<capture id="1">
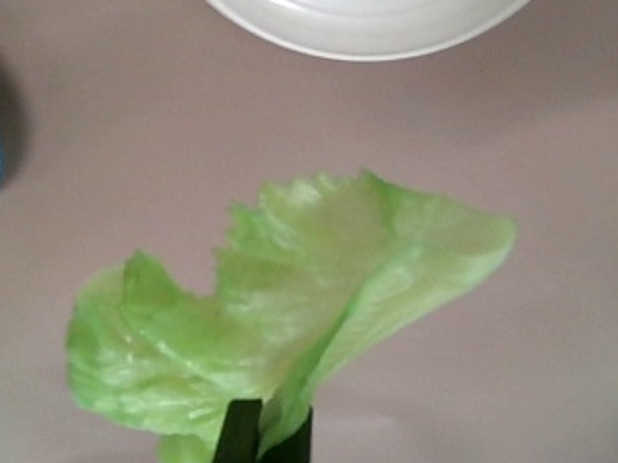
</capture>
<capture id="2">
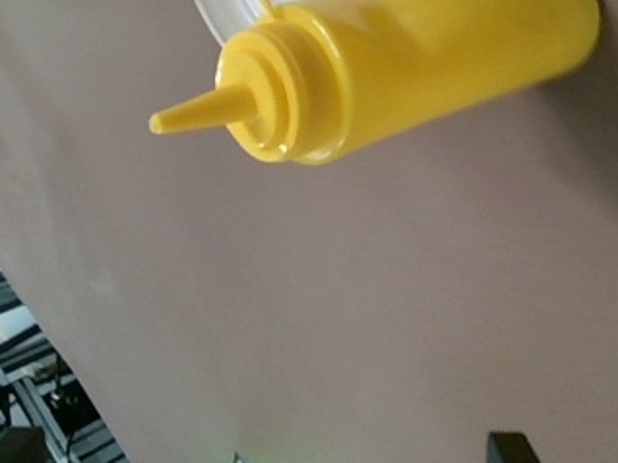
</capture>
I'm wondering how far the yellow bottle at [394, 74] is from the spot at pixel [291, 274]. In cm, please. 29.8 cm.
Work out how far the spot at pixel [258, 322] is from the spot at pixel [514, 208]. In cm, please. 26.3 cm.
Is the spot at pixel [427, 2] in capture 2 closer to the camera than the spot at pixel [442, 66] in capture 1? Yes.
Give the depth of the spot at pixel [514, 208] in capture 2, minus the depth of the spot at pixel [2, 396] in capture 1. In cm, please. -39.7 cm.
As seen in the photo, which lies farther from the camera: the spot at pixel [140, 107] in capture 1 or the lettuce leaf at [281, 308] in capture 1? The spot at pixel [140, 107] in capture 1.
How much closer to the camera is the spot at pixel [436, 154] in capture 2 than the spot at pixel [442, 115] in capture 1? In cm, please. 7.7 cm.
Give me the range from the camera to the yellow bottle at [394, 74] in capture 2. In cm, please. 21.1 cm.
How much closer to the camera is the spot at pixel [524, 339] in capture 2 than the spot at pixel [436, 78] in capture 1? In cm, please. 5.8 cm.
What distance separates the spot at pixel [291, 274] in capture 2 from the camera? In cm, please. 49.7 cm.
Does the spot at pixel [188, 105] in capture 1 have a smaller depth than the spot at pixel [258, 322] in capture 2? Yes.
